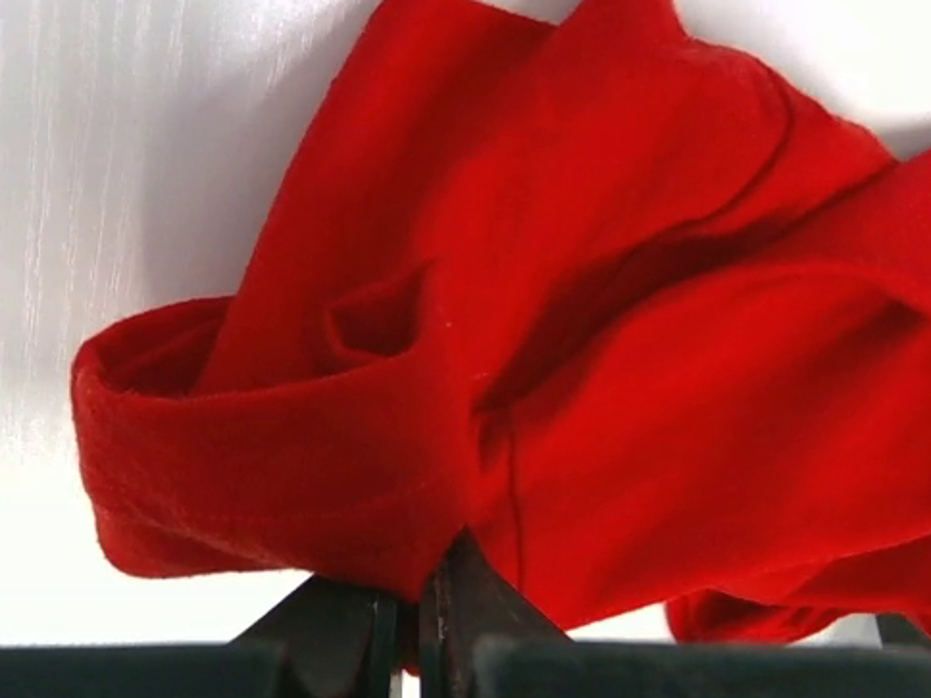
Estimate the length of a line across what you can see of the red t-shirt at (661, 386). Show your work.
Physical span ≈ 12.0 cm
Edge pixels: (637, 608), (699, 39)
Span in pixels = √((699 - 637)² + (608 - 39)²) = 572 px
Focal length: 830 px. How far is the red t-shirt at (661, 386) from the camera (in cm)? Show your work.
Depth = focal length × physical span / span in pixels = 830 × 12.0 / 572 = 17.4 cm
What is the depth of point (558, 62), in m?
0.137
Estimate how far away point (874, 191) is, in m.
0.177
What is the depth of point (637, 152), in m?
0.147
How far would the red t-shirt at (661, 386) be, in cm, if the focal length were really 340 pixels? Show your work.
Depth = focal length × physical span / span in pixels = 340 × 12.0 / 572 = 7.1 cm
